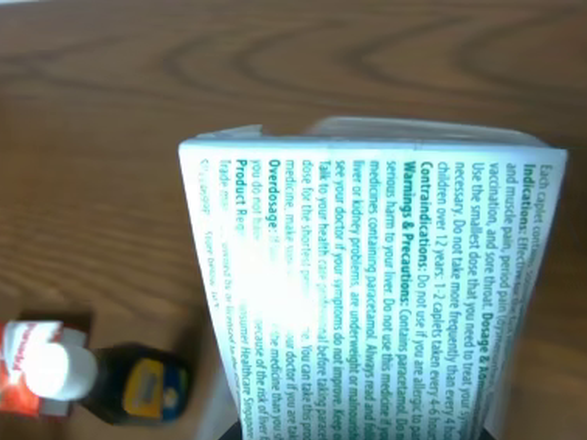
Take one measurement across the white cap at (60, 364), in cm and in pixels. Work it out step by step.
Actual span: about 3.0 cm
Edge pixels: (54, 399), (64, 344)
Span in the image = sqrt((64 - 54)^2 + (399 - 344)^2) = 56 px
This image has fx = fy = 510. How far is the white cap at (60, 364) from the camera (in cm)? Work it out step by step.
Depth = focal length * actual span / span in the image = 510 * 3.0 / 56 = 27.3 cm
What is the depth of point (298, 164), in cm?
6.7
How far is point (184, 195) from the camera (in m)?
0.426
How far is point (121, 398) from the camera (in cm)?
30.1
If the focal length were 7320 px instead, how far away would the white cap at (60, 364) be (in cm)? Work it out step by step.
Depth = focal length * actual span / span in the image = 7320 * 3.0 / 56 = 392.1 cm
